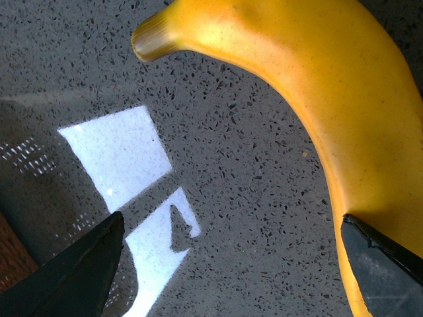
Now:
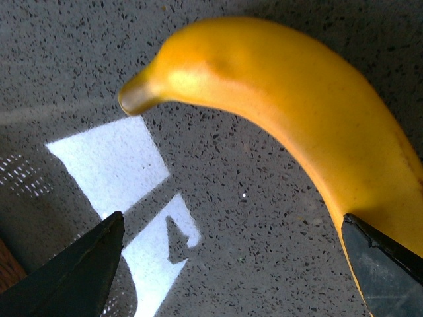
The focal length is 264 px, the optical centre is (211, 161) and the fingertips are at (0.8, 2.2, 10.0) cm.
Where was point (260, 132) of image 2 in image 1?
[281, 101]
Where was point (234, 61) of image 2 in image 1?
[264, 10]
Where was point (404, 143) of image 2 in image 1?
out of view
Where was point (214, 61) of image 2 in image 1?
[241, 7]
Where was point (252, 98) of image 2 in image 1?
[276, 55]
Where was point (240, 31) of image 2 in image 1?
out of view
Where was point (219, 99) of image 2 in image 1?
[239, 52]
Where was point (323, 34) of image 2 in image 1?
out of view
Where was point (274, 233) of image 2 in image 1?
[289, 213]
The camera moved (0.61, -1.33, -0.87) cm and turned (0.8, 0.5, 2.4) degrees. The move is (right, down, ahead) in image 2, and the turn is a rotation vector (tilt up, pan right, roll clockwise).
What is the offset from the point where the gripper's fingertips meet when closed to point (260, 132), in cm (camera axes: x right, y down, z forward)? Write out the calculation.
In image 1: (281, 101)
Lens distortion: small
Corrected for the turn = (281, 101) rotated by (-0.8, -0.5, -2.4) degrees = (276, 102)
Disparity in y = 102 − 132 = -30 px
Pixels from centre = 102 − 161 = -59 px
Depth = (focal length × move down − pixels from centre × move ahead) ÷ disparity = (264 × (-1.33) − (-59) × (-0.87)) ÷ (-30) = (-351.12 − 51.33) ÷ (-30) = -402.45 ÷ (-30) = 13.4 cm
Right of the camera = (x − centre x) × depth ÷ focal length = (260 − 211) × 13.4 ÷ 264 = 2.5 cm
Down from the camera = (y − centre y) × depth ÷ focal length = (132 − 161) × 13.4 ÷ 264 = -1.5 cm
From the fingertips = (right, down, depth) − fingertips = (2.5, -1.5, 13.4) − (0.8, 2.2, 10.0) = (1.7, -3.7, 3.4) cm
If I closed now, would that point be between the fingertips? no
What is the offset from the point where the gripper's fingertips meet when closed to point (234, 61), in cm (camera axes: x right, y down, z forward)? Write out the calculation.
In image 1: (264, 10)
Lens distortion: small
Corrected for the turn = (264, 10) rotated by (-0.8, -0.5, -2.4) degrees = (255, 13)
Disparity in y = 13 − 61 = -48 px
Pixels from centre = 13 − 161 = -148 px
Depth = (focal length × move down − pixels from centre × move ahead) ÷ disparity = (264 × (-1.33) − (-148) × (-0.87)) ÷ (-48) = (-351.12 − 128.76) ÷ (-48) = -479.88 ÷ (-48) = 10.0 cm
Right of the camera = (x − centre x) × depth ÷ focal length = (234 − 211) × 10.0 ÷ 264 = 0.9 cm
Down from the camera = (y − centre y) × depth ÷ focal length = (61 − 161) × 10.0 ÷ 264 = -3.8 cm
From the fingertips = (right, down, depth) − fingertips = (0.9, -3.8, 10.0) − (0.8, 2.2, 10.0) = (0.1, -6.0, 0.0) cm
If I closed now, would that point be between the fingertips? no
